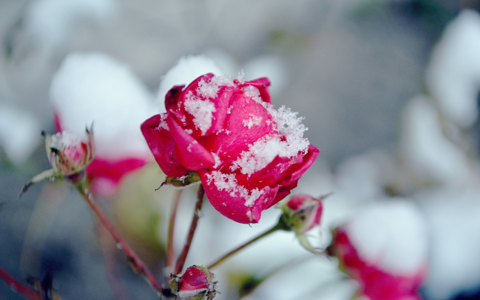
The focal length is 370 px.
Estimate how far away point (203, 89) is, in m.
0.092
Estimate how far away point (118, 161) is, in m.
0.160
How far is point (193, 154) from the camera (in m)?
0.085
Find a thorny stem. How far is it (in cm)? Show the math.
Position in the image: (121, 242)
Endpoints: (78, 186), (160, 293)
Span in the image = sqrt((160 - 78)^2 + (293 - 186)^2) = 135 px
Physical span: about 4.2 cm
Distance = focal length * physical span / span in the image = 370 * 4.2 / 135 = 11.5 cm
